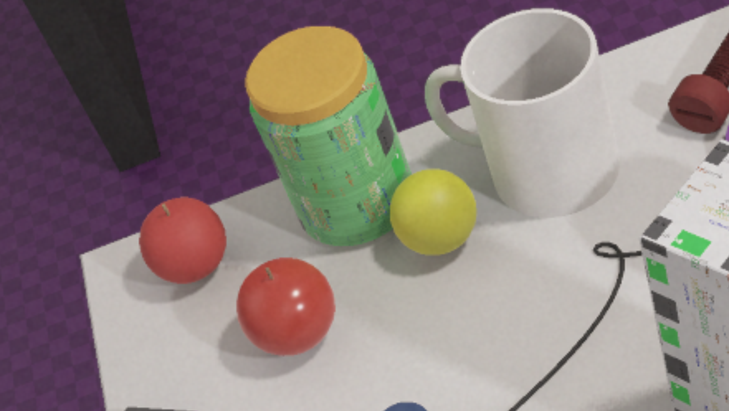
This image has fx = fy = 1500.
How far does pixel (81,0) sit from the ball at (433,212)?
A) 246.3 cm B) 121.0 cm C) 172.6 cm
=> B
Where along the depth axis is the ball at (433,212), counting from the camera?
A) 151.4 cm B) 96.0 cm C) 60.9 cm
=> B
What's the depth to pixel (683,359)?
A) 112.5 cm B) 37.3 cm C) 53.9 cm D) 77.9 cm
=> D
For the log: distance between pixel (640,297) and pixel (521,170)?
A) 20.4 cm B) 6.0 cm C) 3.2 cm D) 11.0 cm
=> D
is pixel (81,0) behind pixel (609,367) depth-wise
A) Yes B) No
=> A
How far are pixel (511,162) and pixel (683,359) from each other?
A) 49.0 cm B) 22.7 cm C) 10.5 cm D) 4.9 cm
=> B
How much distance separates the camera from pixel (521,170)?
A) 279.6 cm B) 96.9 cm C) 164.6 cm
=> B
